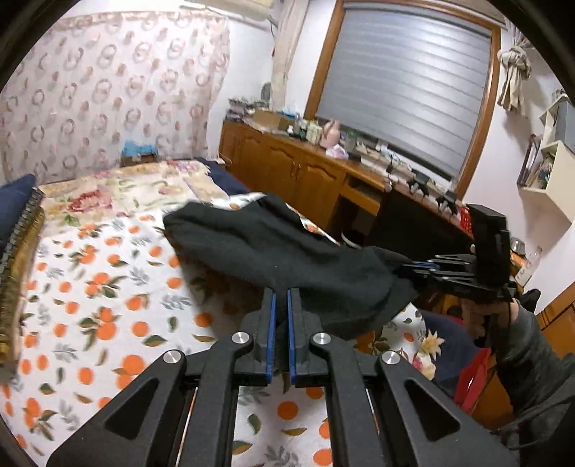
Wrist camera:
- the surface at (184, 128) further from lens than the surface at (452, 228)
Write 1 for yes and 0 for no.
= 1
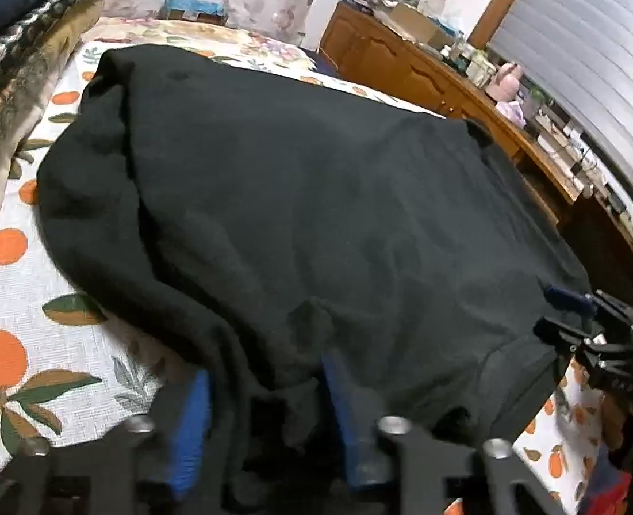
- the surface at (557, 409) further from lens than the surface at (547, 178)
Write 1 for yes and 0 for no.
= 0
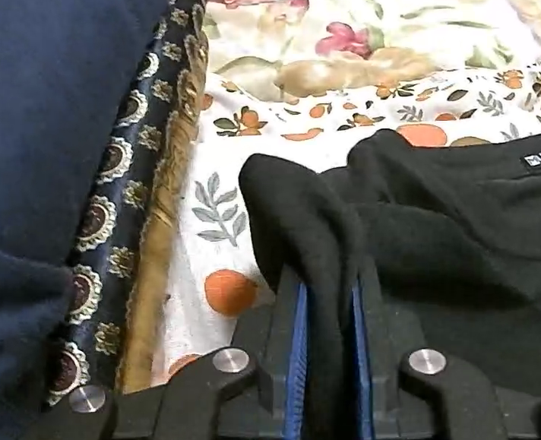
- the surface at (385, 237) further from lens than the surface at (322, 11)
Write 1 for yes and 0 for no.
= 0
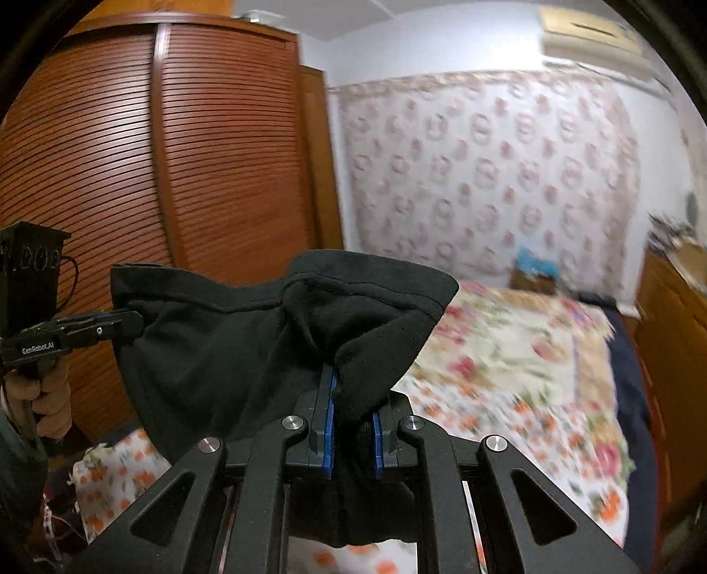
- the surface at (503, 392) further from lens than the surface at (194, 184)
Write 1 for yes and 0 for no.
= 0
